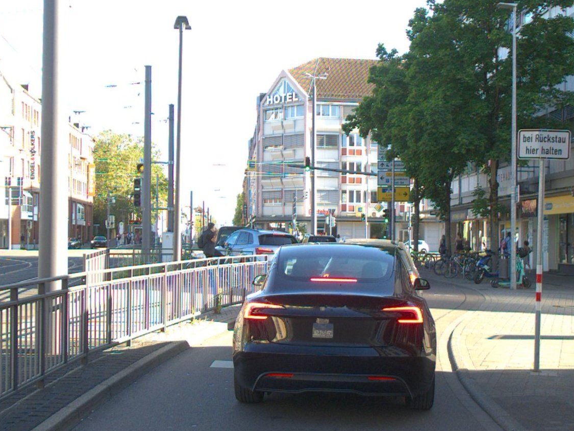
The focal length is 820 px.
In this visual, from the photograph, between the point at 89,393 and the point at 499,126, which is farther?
the point at 499,126

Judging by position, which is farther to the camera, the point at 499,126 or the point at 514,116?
the point at 499,126

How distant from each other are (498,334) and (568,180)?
2351cm

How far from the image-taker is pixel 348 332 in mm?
6786

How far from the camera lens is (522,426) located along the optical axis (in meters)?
6.74

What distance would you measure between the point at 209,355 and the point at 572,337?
5.82m

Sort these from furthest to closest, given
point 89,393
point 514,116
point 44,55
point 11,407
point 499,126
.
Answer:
point 499,126, point 514,116, point 44,55, point 89,393, point 11,407

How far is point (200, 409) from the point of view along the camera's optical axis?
284 inches

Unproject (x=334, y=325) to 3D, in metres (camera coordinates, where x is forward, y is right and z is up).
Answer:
(6.85, 0.39, -0.87)

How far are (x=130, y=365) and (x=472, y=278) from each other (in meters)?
24.0

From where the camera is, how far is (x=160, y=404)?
7.44 metres

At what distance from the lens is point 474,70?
27.4 metres

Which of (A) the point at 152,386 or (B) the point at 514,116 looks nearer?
(A) the point at 152,386

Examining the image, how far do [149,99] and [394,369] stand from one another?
20472 mm

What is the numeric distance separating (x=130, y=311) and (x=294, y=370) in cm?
385

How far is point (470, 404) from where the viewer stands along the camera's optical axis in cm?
777

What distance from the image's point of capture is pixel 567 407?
733 centimetres

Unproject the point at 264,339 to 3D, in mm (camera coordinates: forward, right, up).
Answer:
(6912, -191, -998)

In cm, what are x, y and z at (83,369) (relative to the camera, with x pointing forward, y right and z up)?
(847, -211, -152)

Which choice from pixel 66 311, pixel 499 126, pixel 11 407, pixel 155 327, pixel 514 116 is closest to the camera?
pixel 11 407

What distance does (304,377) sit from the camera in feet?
22.4

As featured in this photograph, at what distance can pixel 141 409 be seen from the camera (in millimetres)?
7158

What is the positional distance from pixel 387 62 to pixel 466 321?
25.1 m
